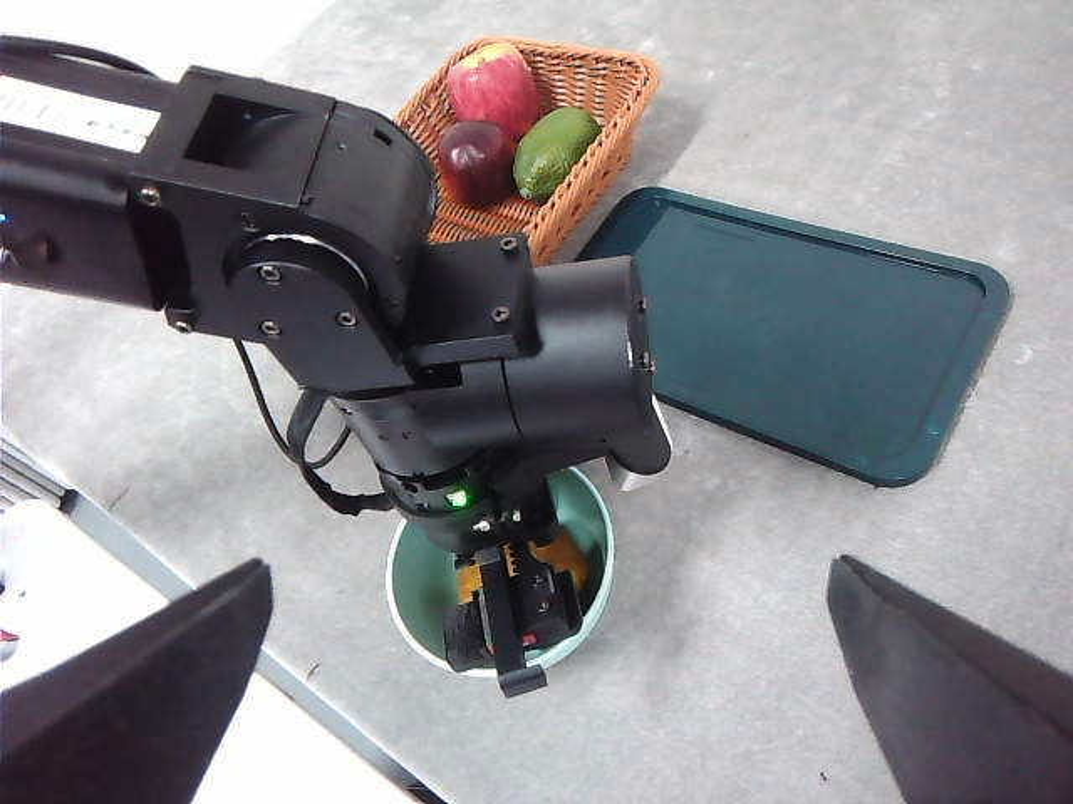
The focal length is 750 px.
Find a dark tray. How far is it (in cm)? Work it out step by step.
Location: (829, 344)
Edges: (589, 241), (967, 389)
Apparent size = √((967 - 589)² + (389 - 241)²) = 406 px
Real size ≈ 26.7 cm
Depth = focal length × real size / apparent size = 750 × 26.7 / 406 = 49.3 cm
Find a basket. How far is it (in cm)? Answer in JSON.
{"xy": [606, 82], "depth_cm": 58.3}
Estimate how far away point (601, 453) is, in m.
0.294
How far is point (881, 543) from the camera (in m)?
0.391
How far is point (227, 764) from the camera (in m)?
0.416
